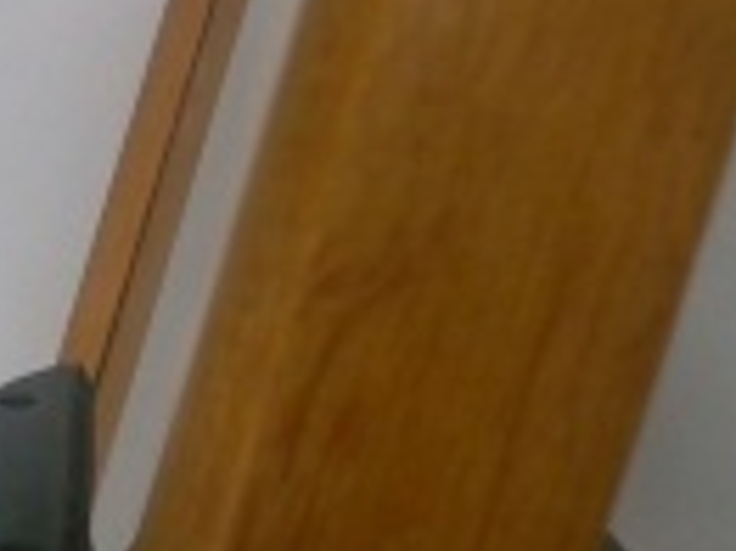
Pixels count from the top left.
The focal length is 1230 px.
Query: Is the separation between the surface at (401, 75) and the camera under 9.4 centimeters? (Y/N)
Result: Y
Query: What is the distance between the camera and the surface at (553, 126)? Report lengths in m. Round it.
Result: approximately 0.07 meters
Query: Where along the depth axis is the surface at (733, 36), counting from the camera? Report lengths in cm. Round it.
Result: approximately 7 centimeters
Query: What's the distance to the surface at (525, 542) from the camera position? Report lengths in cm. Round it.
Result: approximately 7 centimeters
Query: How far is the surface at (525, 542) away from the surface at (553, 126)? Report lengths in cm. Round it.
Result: approximately 2 centimeters
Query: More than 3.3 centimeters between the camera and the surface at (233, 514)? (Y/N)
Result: Y
